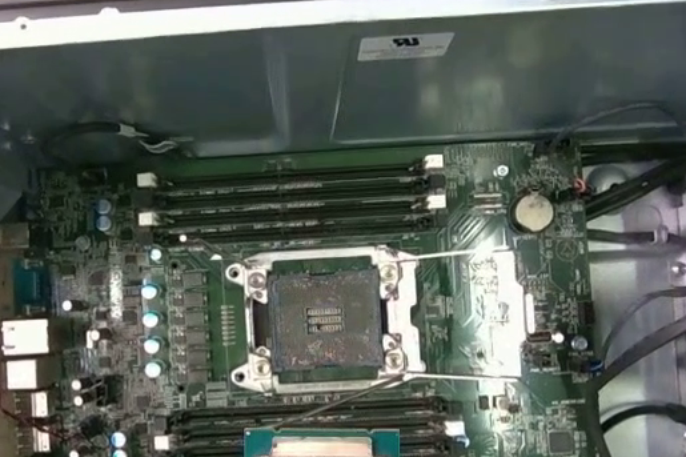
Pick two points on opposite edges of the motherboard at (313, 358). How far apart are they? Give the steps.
True size ~ 28.3 cm
Edges: (63, 368), (591, 348)
Size in the image = sqrt((591 - 63)**2 + (368 - 348)**2) = 528 px
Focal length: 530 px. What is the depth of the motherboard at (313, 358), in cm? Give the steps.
Depth = focal length * true size / size in the image = 530 * 28.3 / 528 = 28.4 cm
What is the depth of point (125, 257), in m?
0.286
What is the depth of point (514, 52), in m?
0.181
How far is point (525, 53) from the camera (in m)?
0.183
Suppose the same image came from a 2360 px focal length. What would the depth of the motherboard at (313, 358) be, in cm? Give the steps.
Depth = focal length * true size / size in the image = 2360 * 28.3 / 528 = 126.5 cm
